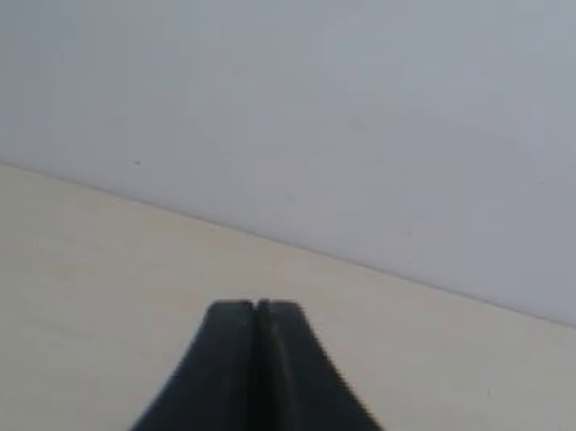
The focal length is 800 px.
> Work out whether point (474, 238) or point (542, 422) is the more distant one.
Point (474, 238), it's more distant.
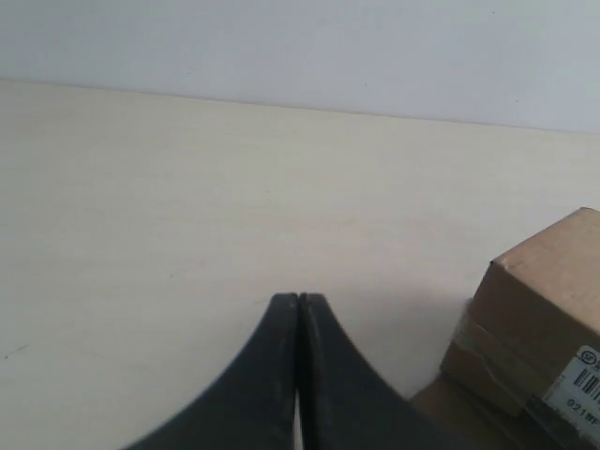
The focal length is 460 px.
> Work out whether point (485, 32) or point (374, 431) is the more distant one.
Point (485, 32), it's more distant.
